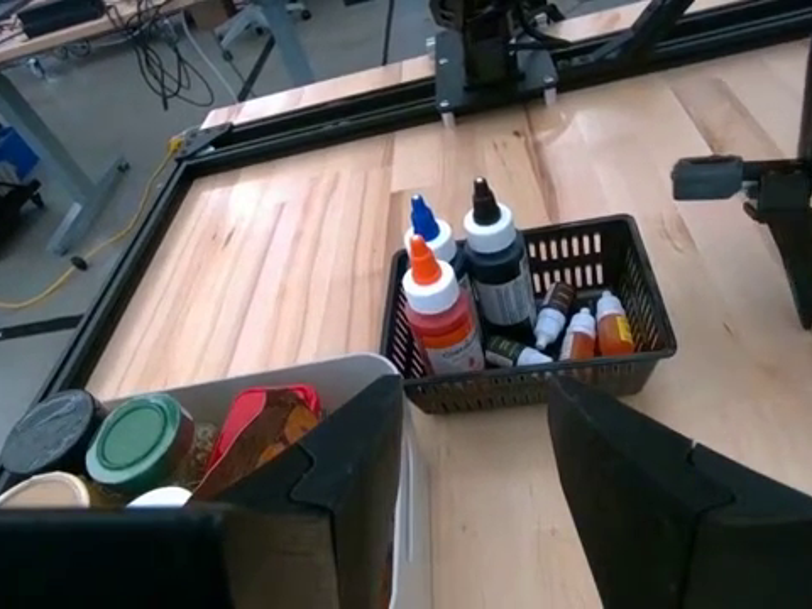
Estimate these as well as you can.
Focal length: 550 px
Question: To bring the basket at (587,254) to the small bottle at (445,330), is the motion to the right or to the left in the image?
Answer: Left.

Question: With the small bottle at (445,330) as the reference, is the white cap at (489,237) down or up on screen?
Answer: Up.

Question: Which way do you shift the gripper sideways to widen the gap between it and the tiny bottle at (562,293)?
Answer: Left.

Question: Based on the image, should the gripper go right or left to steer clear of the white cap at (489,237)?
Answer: Left.

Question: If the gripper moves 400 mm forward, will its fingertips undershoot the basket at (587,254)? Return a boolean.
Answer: False

